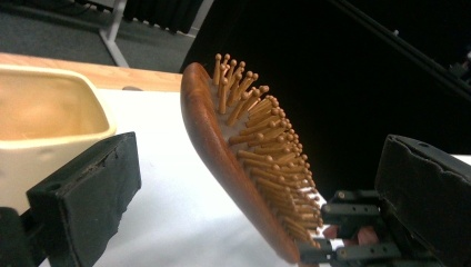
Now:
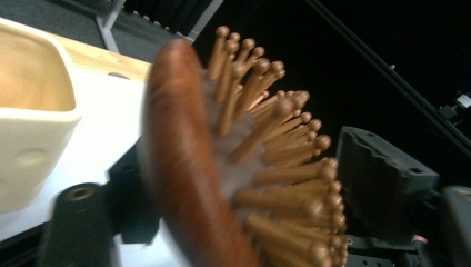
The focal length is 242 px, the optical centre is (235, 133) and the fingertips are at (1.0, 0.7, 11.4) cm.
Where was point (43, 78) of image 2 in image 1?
[79, 107]
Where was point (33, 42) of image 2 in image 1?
[67, 80]
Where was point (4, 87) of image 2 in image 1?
[52, 119]
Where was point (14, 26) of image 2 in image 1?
[52, 71]
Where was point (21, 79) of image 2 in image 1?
[63, 111]
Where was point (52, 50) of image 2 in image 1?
[82, 84]
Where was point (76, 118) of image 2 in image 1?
[111, 134]
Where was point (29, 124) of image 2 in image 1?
[81, 145]
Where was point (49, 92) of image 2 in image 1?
[85, 117]
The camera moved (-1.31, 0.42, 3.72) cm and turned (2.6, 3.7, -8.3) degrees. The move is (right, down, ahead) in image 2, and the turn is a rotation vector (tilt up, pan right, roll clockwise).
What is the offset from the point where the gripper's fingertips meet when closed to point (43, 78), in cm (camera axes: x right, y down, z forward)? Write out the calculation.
In image 1: (79, 107)
Lens distortion: small
With the camera's turn undone = (79, 107) rotated by (-2.6, -3.7, 8.3) degrees = (62, 93)
Parallax in x = 62 - 43 = 19 px
Pixels from centre = 62 - 235 = -173 px
Depth = (focal length * move right - pixels from centre * move ahead) / parallax = (242 * (-1.31) - (-173) * 3.72) / 19 = (-317.02 - (-643.56)) / 19 = 326.54 / 19 = 17.2 cm
Right of the camera ≈ -13.8 cm
Down from the camera ≈ -4.0 cm
Offset = (right, down, depth) - fingertips = (-13.8, -4.0, 17.2) - (1.0, 0.7, 11.4) = (-14.8, -4.7, 5.8) cm
Between the fingers? no
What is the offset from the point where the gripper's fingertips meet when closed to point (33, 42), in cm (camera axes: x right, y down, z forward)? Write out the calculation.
In image 1: (67, 80)
Lens distortion: small
With the camera's turn undone = (67, 80) rotated by (-2.6, -3.7, 8.3) degrees = (54, 64)
Parallax in y = 64 - 42 = 22 px
Pixels from centre = 64 - 133 = -69 px
Depth = (focal length * move down - pixels from centre * move ahead) / parallax = (242 * 0.42 - (-69) * 3.72) / 22 = (101.64 - (-256.68)) / 22 = 358.32 / 22 = 16.3 cm
Right of the camera = (x - centre x) * depth / focal length = (33 - 235) * 16.3 / 242 = -13.6 cm
Down from the camera = (y - centre y) * depth / focal length = (42 - 133) * 16.3 / 242 = -6.1 cm
Offset = (right, down, depth) - fingertips = (-13.6, -6.1, 16.3) - (1.0, 0.7, 11.4) = (-14.6, -6.8, 4.9) cm
Between the fingers? no
